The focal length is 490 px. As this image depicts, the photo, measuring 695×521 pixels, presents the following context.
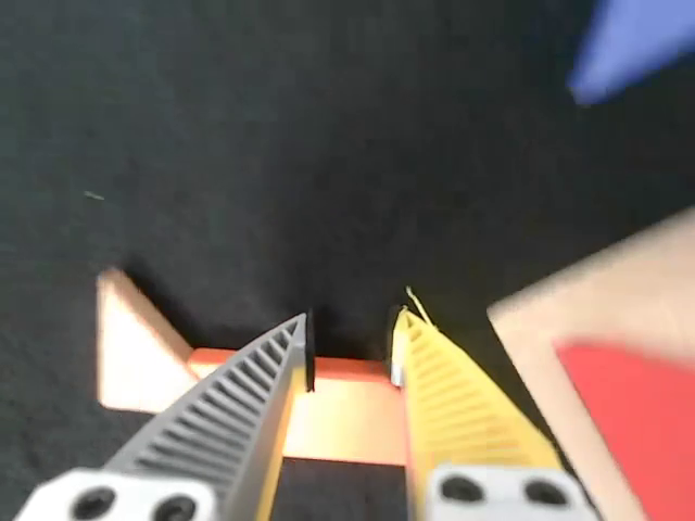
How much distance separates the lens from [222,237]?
0.11 m

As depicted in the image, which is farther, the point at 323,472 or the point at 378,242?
the point at 323,472

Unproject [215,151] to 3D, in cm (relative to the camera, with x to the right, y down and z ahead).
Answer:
(-2.4, -2.1, 10.0)

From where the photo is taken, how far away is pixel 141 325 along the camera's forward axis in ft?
0.35

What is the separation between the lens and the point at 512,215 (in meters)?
0.10

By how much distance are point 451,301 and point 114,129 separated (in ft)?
0.26

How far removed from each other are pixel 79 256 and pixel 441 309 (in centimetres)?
8.0

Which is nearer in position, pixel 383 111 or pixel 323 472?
pixel 383 111

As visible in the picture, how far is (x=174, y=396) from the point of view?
11.3cm

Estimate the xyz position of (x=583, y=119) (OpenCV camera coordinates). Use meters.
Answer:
(0.047, -0.026, 0.095)

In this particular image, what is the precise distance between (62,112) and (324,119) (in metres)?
0.05

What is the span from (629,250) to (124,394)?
0.11 metres

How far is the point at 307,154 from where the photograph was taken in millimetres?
99

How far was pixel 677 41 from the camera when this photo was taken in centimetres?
8.7

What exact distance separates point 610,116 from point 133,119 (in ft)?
0.30

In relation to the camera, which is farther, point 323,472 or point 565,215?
point 323,472

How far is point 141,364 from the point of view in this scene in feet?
0.36

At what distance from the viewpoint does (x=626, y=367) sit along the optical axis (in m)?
0.11

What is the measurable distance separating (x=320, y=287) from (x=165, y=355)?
0.123 feet

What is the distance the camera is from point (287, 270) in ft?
0.35

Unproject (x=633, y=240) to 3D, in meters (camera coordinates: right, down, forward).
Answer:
(0.061, -0.003, 0.102)
